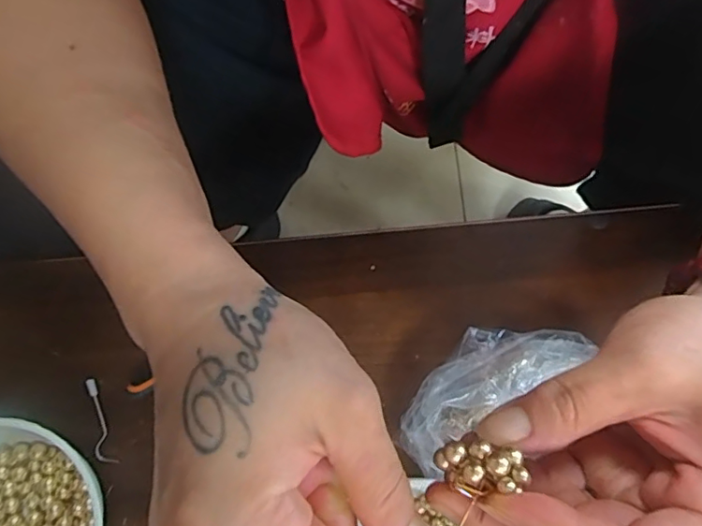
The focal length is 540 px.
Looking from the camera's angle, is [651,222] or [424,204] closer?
[651,222]

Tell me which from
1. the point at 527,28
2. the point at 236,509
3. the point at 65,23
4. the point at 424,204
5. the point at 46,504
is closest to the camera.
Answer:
the point at 236,509

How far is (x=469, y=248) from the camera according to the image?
1.110 feet

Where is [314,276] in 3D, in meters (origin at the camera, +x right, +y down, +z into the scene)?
(-0.023, 0.009, 0.343)

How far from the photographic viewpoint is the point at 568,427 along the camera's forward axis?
177 millimetres

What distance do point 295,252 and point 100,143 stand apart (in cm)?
16.6

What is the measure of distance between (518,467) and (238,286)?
10.6 cm

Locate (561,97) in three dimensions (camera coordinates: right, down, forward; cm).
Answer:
(15.6, -12.3, 40.3)

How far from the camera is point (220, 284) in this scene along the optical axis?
0.17 metres

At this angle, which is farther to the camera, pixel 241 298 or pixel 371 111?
pixel 371 111

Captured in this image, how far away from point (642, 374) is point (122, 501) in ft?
0.96

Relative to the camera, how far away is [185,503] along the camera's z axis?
137mm

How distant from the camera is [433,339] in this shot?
13.10 inches

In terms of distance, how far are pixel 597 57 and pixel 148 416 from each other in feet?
1.23

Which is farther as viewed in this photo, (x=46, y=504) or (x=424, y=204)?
(x=424, y=204)

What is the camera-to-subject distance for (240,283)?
0.17 m

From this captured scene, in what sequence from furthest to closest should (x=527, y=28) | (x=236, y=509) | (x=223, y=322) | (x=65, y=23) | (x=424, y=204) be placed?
(x=424, y=204) → (x=527, y=28) → (x=65, y=23) → (x=223, y=322) → (x=236, y=509)

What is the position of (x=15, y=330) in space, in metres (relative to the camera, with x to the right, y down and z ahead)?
(-0.212, 0.043, 0.343)

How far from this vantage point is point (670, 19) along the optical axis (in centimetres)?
34.6

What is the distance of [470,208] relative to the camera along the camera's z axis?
0.82 meters

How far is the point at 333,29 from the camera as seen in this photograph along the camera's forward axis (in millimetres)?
388

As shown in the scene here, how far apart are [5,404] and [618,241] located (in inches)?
15.34

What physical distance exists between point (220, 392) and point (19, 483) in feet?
0.83
